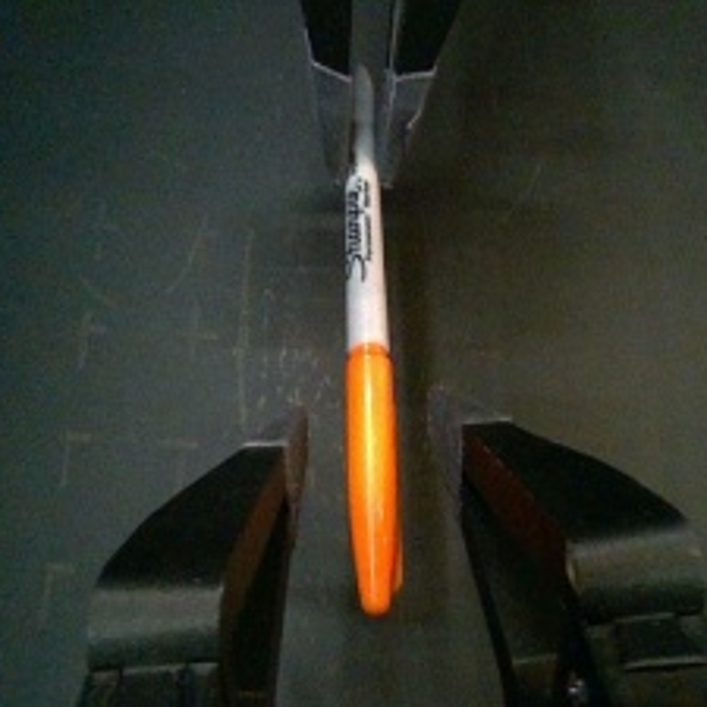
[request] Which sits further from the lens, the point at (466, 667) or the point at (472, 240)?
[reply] The point at (472, 240), I'd say.
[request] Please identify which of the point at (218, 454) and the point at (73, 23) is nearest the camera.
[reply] the point at (218, 454)
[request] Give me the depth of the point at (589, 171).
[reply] Looks like 0.243 m.
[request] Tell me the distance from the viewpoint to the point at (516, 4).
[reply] About 0.265 m from the camera.
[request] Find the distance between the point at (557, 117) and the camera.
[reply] Maybe 0.250 m.
